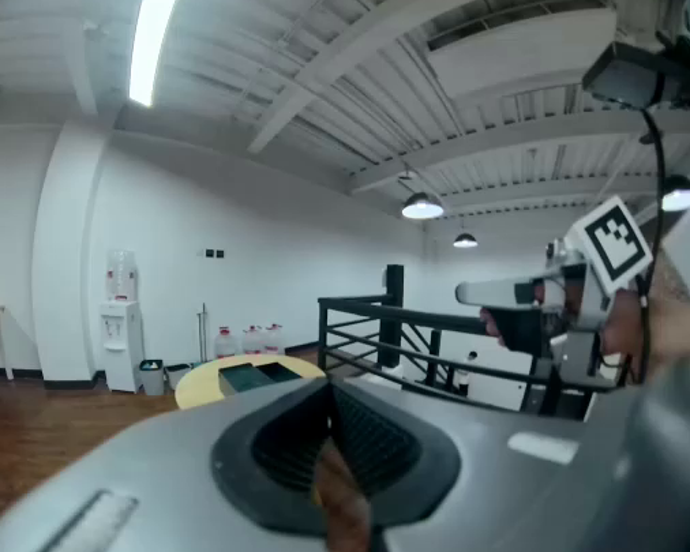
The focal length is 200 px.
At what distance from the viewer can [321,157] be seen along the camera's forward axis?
2723 millimetres

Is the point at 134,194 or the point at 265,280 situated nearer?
the point at 134,194

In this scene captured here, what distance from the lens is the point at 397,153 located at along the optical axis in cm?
258.2

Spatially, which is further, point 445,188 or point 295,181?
point 445,188

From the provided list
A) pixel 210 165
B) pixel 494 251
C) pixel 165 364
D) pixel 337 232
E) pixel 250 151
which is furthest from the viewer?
pixel 494 251

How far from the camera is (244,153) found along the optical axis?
2039 millimetres

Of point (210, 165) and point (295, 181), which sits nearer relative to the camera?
point (210, 165)

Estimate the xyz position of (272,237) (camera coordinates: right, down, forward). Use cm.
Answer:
(-89.4, -48.0, 241.7)

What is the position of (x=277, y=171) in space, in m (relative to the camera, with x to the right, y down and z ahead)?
(-0.841, -1.368, 2.402)

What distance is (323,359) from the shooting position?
1.416m

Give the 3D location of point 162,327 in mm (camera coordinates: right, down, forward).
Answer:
(-1764, 508, 1521)

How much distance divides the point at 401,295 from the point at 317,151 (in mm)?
2171

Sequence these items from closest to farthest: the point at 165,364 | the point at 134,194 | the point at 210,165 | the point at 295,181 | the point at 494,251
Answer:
the point at 134,194
the point at 165,364
the point at 210,165
the point at 295,181
the point at 494,251

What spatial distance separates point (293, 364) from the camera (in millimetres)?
903

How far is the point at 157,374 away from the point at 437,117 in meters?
3.674

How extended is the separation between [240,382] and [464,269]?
483.9cm

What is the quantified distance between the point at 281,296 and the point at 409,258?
347.8cm

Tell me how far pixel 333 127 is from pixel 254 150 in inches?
38.15

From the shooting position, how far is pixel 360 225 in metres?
3.604

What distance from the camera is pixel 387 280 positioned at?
214.1cm

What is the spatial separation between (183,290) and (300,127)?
2.193m

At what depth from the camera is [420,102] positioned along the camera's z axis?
1.679 meters

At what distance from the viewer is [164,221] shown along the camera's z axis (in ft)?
4.998
